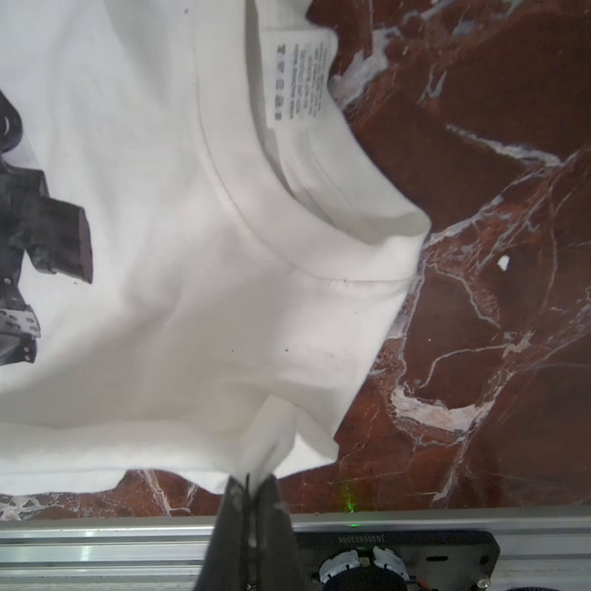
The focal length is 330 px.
| the sewn label range from camera | 5 inches |
| camera-to-cloth distance | 6 inches |
| the sewn label width estimate | 1 inch |
